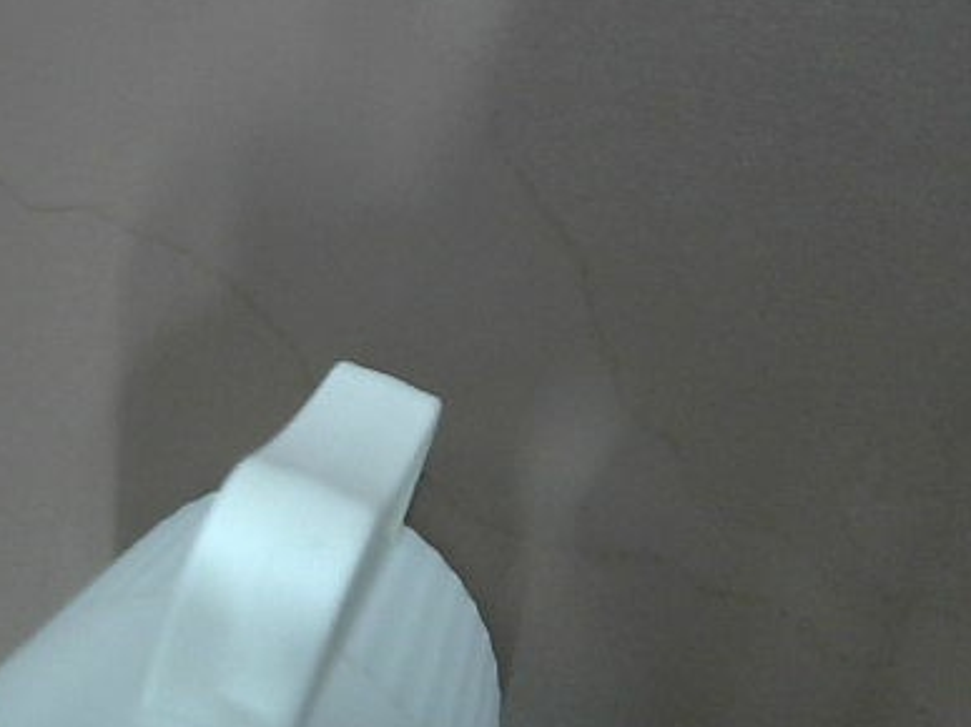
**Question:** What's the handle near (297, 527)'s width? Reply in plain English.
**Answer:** Maybe 2.0 cm.

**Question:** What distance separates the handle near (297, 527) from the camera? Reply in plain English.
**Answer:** Approximately 13.7 cm.

